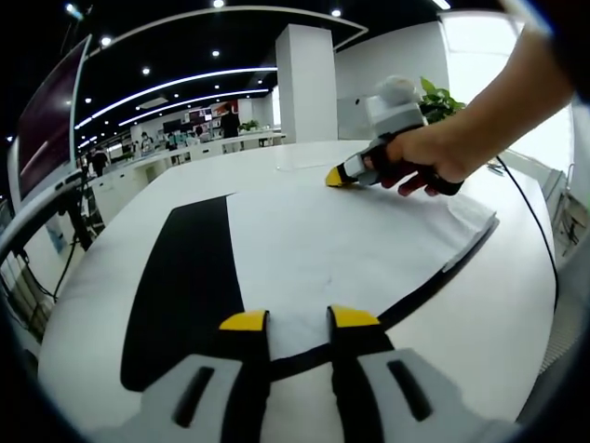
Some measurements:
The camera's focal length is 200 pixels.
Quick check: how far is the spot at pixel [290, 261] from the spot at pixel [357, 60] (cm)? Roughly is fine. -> 398 cm
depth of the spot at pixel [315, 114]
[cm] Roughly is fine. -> 258 cm
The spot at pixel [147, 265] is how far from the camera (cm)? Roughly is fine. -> 17 cm
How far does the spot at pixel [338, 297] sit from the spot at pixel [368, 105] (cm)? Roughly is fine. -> 23 cm
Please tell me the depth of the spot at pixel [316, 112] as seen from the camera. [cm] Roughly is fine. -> 257 cm
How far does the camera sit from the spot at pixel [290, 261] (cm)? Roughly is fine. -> 17 cm
